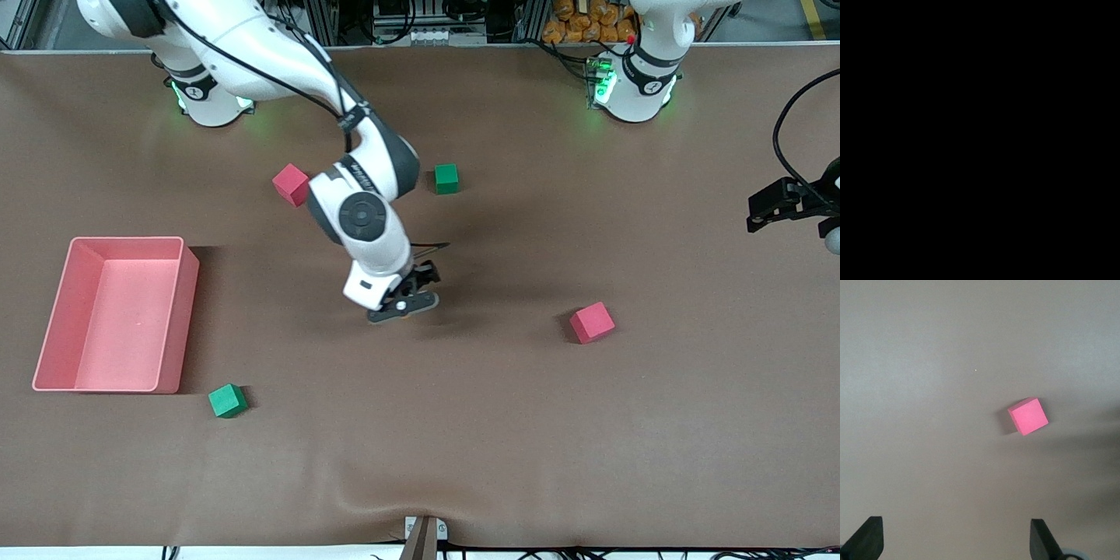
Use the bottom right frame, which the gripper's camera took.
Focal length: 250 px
L/R offset from the fingertips to the red cube at <1028, 416>	right by 0.124 m
TCP approach distance the red cube at <1028, 416>	0.365 m
vertical aim offset for the red cube at <1028, 416>, gripper frame	up by 0.075 m
